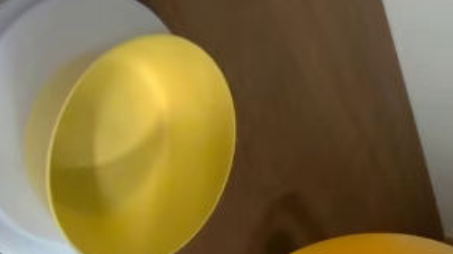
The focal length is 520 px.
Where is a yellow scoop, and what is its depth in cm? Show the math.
Location: (129, 159)
Edges: (51, 211), (230, 92)
Size in the image = sqrt((230 - 51)**2 + (211 - 92)**2) = 215 px
Actual size ~ 11.4 cm
Depth = focal length * actual size / size in the image = 520 * 11.4 / 215 = 27.6 cm
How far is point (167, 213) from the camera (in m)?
0.306
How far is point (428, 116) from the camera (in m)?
0.694
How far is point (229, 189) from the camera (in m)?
0.451
